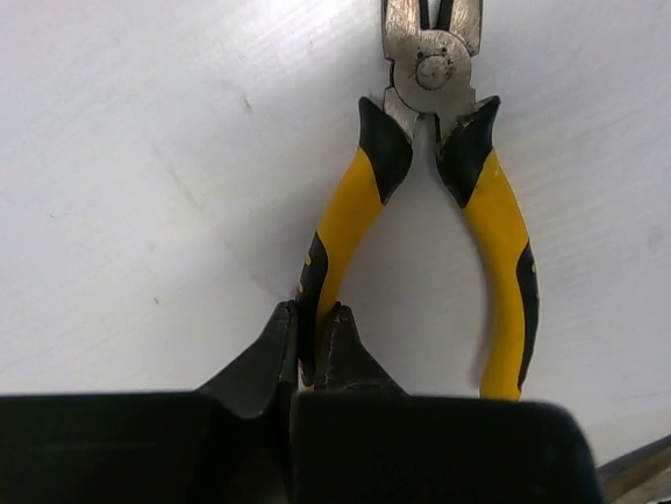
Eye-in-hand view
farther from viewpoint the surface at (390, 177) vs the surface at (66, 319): The surface at (66, 319)
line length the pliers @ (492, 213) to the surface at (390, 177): 3.0 centimeters
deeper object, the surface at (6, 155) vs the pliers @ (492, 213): The surface at (6, 155)
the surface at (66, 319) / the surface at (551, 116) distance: 18.0 centimeters
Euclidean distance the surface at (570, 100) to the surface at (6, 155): 17.4 centimeters
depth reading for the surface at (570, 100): 12.7 centimeters
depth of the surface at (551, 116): 12.9 centimeters
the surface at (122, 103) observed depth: 13.8 centimeters
